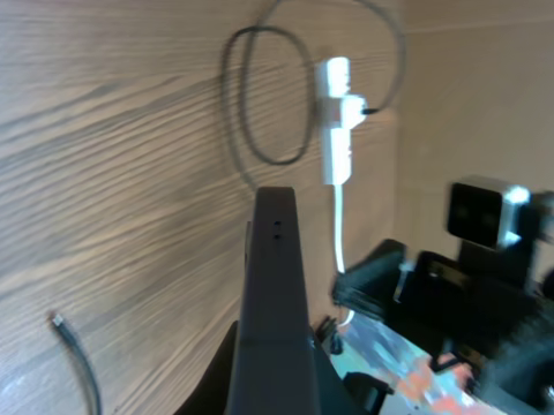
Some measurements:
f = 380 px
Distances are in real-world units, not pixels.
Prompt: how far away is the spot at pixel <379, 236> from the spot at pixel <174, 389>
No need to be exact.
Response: I'd say 67 centimeters.

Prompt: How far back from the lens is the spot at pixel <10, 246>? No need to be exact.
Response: 27 centimeters from the camera.

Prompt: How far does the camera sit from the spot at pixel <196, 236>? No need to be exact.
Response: Looks like 42 centimeters.

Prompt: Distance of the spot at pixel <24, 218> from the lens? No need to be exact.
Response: 27 centimeters.

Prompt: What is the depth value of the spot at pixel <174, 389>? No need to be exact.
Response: 43 centimeters from the camera.

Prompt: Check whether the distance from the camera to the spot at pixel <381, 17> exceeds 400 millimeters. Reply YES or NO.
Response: YES

